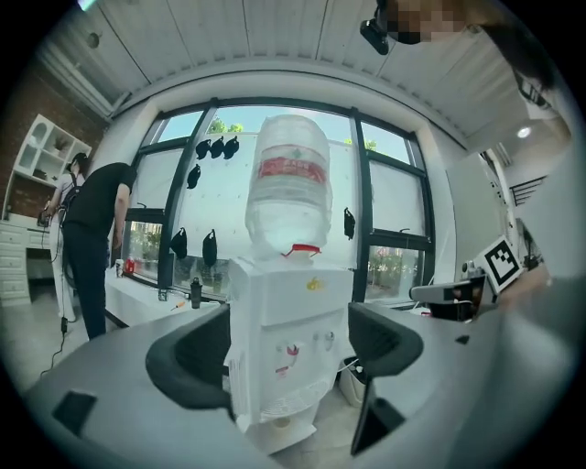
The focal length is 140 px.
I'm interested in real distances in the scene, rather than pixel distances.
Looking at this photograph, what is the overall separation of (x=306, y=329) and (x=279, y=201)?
0.961 ft

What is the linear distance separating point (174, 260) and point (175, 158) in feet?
3.545

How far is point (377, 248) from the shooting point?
3.840ft

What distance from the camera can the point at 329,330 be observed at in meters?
0.288

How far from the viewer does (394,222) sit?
3.789ft

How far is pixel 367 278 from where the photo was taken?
113.9 cm

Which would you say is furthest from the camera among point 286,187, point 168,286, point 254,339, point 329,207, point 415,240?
point 415,240

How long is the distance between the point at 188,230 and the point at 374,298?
184.4 centimetres

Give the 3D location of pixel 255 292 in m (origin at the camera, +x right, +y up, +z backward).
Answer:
(-0.059, -0.096, -0.212)

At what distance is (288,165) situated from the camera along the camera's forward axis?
1.083 ft

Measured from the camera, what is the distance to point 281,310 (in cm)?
22.5

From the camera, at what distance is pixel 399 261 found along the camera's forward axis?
1.188 m

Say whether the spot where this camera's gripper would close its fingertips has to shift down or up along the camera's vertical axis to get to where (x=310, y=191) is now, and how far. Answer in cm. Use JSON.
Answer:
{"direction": "up", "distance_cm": 15.9}

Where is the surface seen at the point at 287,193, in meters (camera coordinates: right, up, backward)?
(-0.013, 0.097, -0.323)

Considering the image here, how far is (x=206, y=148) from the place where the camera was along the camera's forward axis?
115.5 cm

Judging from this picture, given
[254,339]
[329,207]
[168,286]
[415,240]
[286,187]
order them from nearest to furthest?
[254,339], [286,187], [329,207], [168,286], [415,240]

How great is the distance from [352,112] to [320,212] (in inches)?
71.42

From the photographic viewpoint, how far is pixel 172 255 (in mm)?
1034

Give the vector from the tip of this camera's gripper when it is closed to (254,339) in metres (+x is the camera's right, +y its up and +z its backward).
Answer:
(-0.076, -0.136, -0.098)

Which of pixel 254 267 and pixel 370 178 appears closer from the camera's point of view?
pixel 254 267

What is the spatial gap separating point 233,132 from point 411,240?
7.039 ft

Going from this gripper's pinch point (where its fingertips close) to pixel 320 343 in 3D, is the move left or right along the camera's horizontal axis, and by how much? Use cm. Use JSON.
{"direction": "right", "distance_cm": 5.7}

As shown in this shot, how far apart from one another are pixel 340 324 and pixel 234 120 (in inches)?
77.71

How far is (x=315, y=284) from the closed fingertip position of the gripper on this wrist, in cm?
17.5

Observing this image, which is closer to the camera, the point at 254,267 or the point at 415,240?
the point at 254,267

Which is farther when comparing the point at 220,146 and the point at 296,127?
the point at 220,146

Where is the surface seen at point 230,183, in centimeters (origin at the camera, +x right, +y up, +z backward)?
(-55.9, 45.6, -114.5)
